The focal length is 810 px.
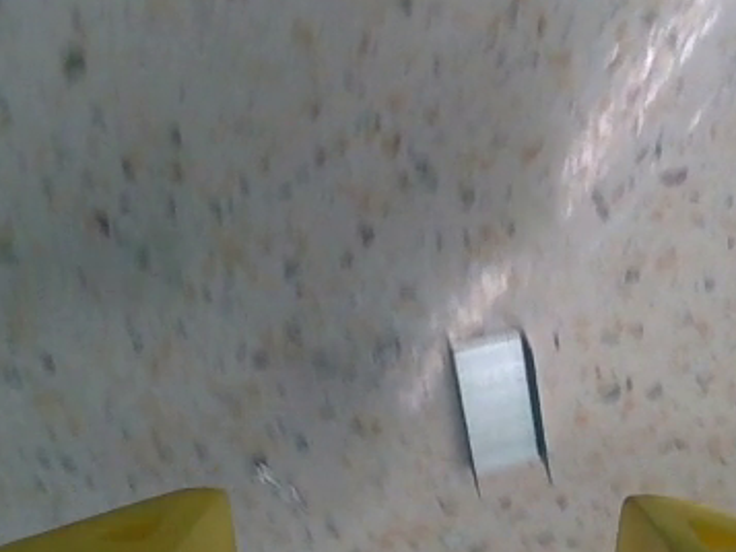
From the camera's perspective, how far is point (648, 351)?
131 millimetres

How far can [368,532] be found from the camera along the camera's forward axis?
14.6cm

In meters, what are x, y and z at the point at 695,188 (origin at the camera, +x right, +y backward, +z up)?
(0.050, -0.118, 0.013)

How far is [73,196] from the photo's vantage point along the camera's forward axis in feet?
0.381

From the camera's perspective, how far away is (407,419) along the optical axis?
0.444 ft

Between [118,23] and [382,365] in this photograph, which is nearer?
[118,23]

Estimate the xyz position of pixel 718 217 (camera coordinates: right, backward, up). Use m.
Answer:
(0.054, -0.121, 0.009)

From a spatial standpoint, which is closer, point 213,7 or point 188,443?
point 213,7

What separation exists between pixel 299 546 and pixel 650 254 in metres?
0.080

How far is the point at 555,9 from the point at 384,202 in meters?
0.036

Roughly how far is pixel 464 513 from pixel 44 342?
3.02 inches

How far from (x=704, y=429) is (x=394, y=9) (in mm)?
90

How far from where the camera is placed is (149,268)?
0.122m

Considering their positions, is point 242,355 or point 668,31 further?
point 242,355

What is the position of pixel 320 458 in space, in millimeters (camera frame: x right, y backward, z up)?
(-8, -138, -31)

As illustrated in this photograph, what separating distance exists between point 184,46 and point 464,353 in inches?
2.49

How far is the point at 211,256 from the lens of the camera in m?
0.121

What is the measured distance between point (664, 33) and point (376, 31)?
4.0cm

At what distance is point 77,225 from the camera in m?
0.118

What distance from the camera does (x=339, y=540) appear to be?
146mm

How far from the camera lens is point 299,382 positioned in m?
0.131
